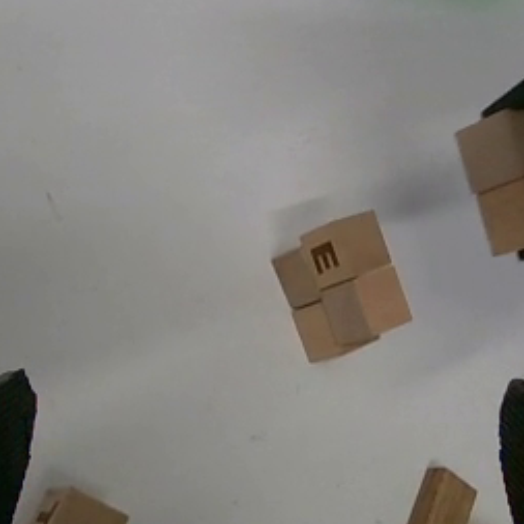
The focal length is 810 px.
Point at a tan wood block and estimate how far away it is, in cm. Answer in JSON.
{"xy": [506, 146], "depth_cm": 34.9}
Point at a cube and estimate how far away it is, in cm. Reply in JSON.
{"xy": [367, 305], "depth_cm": 39.9}
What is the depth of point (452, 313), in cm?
51.5
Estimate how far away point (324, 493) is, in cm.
43.4
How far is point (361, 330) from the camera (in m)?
0.40
